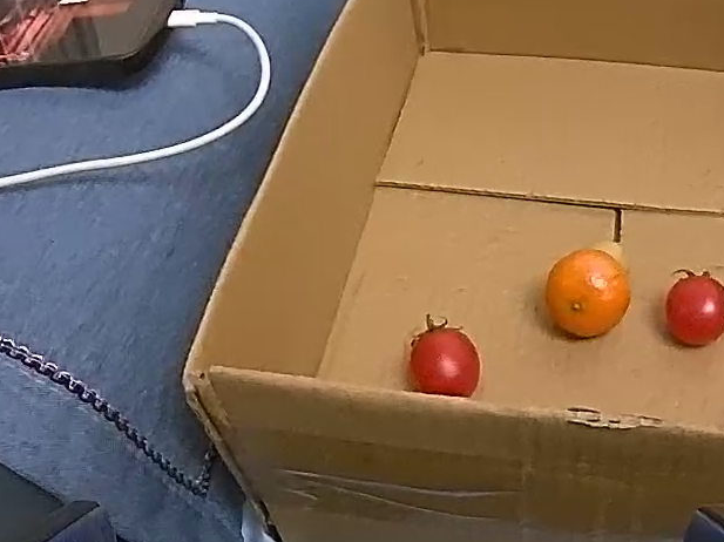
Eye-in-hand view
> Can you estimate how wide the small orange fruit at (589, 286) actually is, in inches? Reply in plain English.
Width-wise, the small orange fruit at (589, 286) comes in at 1.5 in.
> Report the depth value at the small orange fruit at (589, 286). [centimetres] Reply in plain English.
In this image, the depth of the small orange fruit at (589, 286) is roughly 38.8 cm.
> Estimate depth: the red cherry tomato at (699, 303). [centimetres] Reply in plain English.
The red cherry tomato at (699, 303) is at a depth of 38.1 cm.
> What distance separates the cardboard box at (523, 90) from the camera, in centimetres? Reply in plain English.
In camera coordinates, the cardboard box at (523, 90) has a depth of 53.2 cm.
